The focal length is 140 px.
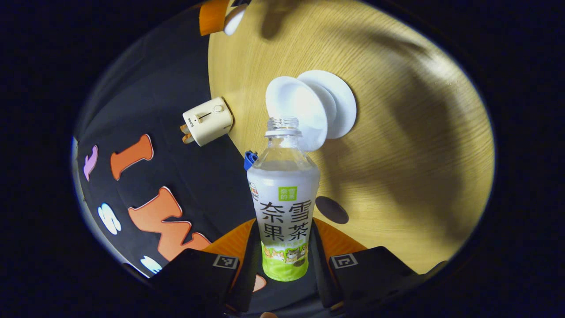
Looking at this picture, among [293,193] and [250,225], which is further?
[250,225]

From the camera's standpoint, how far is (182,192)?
49.0cm

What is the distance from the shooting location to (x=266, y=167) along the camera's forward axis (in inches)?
3.86

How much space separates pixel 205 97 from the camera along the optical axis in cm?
65.5

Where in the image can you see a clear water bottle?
(284, 207)

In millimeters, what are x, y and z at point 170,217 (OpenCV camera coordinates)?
(-497, 281, 423)

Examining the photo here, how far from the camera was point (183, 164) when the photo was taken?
529 millimetres

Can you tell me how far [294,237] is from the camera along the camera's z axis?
4.07 inches

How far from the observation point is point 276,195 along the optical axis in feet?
0.304

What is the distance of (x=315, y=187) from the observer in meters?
0.104

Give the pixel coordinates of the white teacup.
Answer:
(293,110)

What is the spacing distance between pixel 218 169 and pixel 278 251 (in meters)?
0.582

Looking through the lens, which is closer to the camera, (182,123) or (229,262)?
(229,262)

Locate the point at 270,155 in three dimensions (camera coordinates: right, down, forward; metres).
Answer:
(-0.010, -0.005, 0.106)

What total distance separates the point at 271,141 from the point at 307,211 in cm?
6.9

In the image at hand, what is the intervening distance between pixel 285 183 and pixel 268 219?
3.8 centimetres

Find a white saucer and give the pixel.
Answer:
[342, 99]

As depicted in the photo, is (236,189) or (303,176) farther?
(236,189)

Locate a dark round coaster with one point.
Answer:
[332,210]

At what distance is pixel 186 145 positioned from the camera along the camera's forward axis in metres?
0.560

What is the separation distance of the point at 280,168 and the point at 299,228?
5.8 cm
